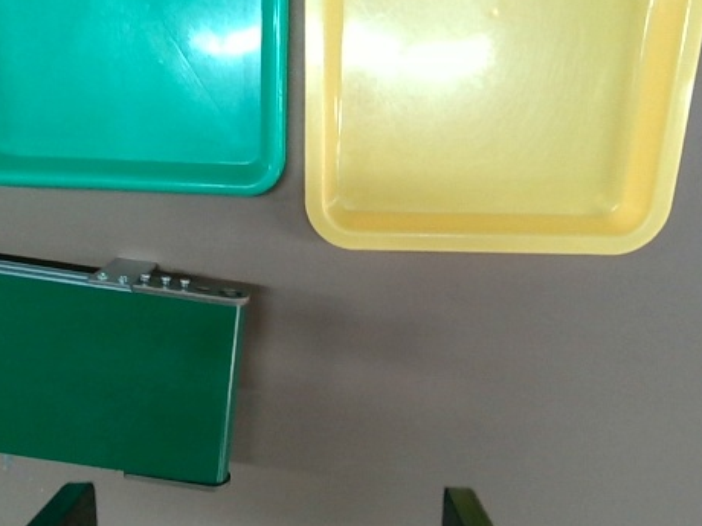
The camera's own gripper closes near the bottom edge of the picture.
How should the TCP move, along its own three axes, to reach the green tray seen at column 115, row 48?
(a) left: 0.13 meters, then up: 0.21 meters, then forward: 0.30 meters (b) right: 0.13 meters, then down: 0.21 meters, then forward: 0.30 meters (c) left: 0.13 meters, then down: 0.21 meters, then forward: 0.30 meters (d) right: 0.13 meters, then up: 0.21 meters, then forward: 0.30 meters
a
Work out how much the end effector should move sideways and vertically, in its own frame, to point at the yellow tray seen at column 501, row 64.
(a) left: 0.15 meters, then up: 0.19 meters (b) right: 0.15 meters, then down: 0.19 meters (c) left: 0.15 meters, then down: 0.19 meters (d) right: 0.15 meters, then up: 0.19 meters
d
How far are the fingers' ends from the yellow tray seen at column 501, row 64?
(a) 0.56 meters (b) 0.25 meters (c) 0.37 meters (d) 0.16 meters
c
